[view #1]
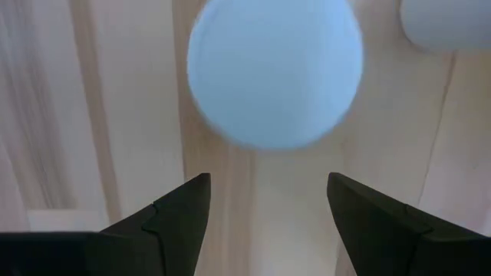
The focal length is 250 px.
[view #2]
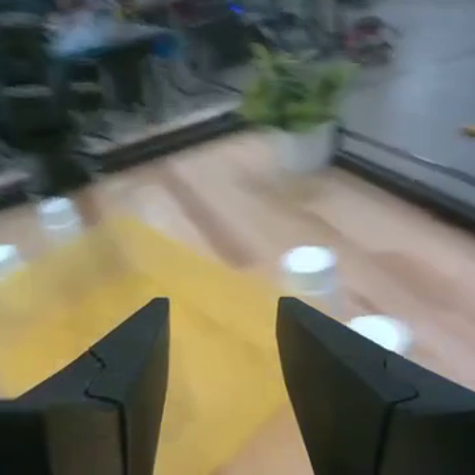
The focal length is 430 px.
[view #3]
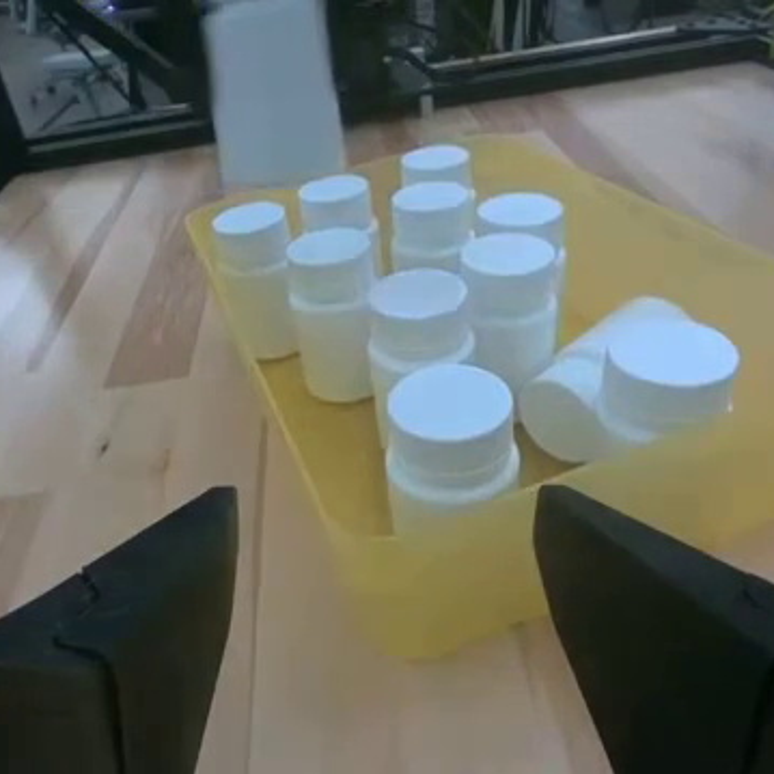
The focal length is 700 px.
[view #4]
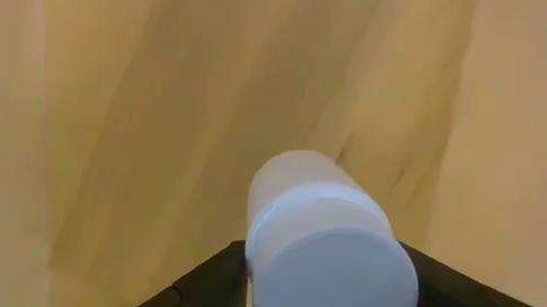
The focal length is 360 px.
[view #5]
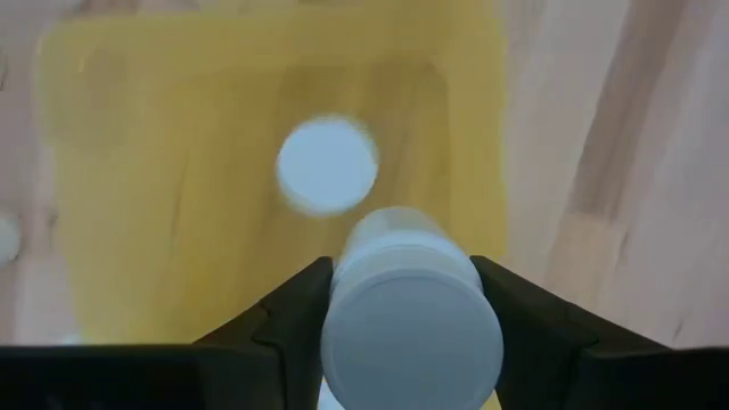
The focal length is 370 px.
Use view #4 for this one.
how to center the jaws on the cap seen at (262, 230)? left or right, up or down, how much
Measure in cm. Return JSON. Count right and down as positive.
{"right_cm": -1.5, "down_cm": -1.6}
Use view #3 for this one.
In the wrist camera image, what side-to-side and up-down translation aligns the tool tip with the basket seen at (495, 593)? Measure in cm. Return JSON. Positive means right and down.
{"right_cm": 3.9, "down_cm": 7.1}
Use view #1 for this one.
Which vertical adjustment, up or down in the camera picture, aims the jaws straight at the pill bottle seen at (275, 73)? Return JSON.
{"value": "up"}
